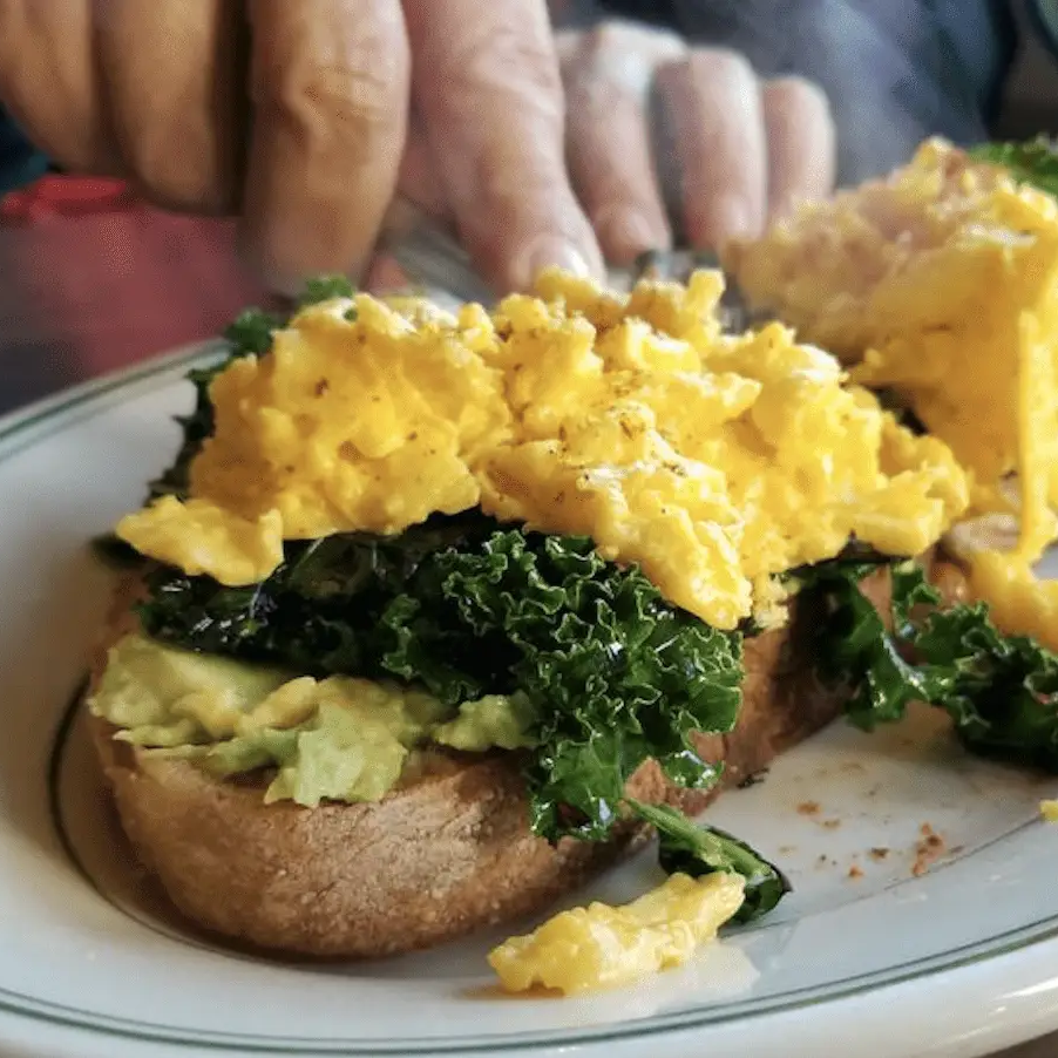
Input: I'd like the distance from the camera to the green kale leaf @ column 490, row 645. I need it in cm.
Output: Around 27.1 cm.
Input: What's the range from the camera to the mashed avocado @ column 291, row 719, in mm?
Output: Around 264 mm.
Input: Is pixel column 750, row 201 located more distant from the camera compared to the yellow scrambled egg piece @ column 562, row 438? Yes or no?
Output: Yes.
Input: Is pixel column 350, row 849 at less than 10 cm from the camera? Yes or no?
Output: No.
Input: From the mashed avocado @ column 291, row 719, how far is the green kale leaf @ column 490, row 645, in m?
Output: Around 0.025 m.
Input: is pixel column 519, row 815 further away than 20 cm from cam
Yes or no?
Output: Yes.
